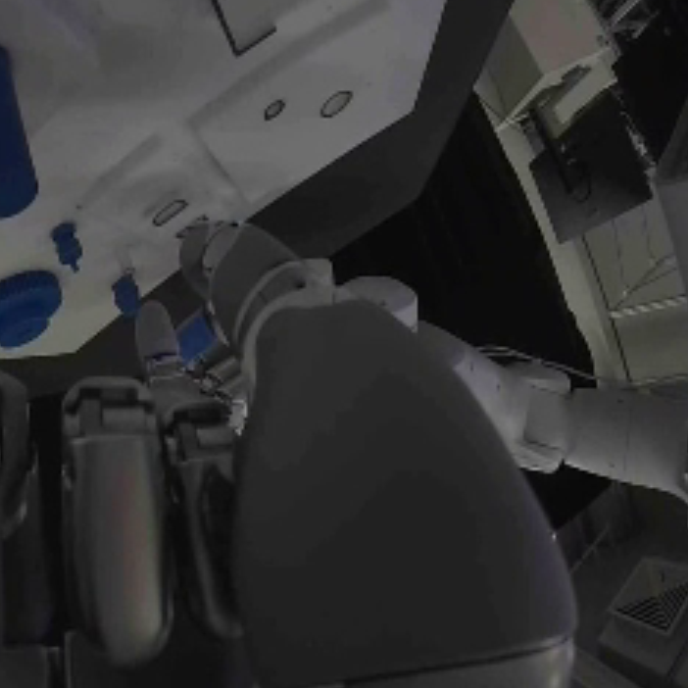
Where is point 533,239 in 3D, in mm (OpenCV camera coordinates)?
(1000, -429, 1951)

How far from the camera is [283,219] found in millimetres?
425

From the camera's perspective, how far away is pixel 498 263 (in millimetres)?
2037

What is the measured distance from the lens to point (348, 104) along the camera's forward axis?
0.861 feet

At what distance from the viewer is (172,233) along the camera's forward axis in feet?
0.911

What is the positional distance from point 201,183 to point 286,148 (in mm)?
67

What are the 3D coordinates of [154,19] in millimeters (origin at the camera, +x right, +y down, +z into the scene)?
(-65, -97, 115)

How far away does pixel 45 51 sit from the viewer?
0.269 feet

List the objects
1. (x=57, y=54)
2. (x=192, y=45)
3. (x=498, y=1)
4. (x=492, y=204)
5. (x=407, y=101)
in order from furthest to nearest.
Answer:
1. (x=492, y=204)
2. (x=407, y=101)
3. (x=498, y=1)
4. (x=192, y=45)
5. (x=57, y=54)

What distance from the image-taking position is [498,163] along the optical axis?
6.573 feet

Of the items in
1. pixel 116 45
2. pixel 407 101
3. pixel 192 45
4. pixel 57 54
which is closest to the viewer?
pixel 57 54

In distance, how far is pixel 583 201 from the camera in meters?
2.136

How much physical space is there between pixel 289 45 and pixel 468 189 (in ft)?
6.880

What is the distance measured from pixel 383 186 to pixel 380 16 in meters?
0.390

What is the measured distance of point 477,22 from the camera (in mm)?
269

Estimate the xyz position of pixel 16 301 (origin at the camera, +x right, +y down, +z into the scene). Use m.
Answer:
(-0.192, -0.022, 0.179)

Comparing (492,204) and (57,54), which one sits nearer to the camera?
(57,54)

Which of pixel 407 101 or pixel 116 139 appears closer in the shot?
pixel 116 139

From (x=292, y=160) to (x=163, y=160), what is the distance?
0.126 metres

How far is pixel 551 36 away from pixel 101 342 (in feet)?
7.177

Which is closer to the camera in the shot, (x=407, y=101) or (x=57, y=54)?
(x=57, y=54)

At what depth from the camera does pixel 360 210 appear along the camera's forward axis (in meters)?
0.621

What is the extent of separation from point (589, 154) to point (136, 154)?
8.238 ft
